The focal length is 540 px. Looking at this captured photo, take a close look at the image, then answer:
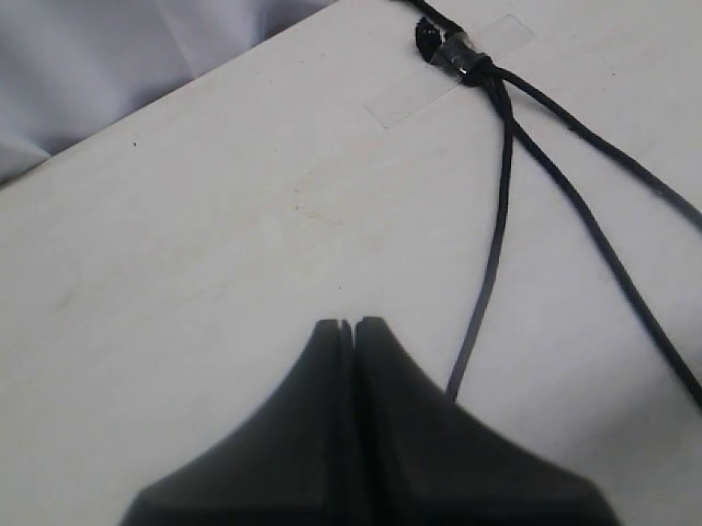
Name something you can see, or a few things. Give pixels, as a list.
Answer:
- black cord (460, 58)

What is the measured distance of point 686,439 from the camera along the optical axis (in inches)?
11.96

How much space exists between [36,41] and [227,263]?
0.192 metres

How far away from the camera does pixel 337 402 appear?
81 mm

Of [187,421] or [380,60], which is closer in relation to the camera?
[187,421]

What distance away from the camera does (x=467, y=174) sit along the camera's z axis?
1.270 ft

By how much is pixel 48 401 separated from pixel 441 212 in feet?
0.954

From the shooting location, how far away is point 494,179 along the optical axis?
1.257 feet

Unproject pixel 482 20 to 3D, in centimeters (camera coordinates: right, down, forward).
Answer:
(10.8, -17.7, 44.2)

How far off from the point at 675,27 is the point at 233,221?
0.366 metres

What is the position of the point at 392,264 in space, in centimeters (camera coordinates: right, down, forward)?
(2.9, 1.8, 36.7)

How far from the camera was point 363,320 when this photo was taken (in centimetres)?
35.3

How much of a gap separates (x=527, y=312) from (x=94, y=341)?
0.944 ft

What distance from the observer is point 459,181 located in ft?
1.265

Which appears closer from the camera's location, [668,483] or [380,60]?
[668,483]

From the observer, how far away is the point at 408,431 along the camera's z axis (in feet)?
0.232

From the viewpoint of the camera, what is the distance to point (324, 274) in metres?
0.370

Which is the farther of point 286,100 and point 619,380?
point 286,100
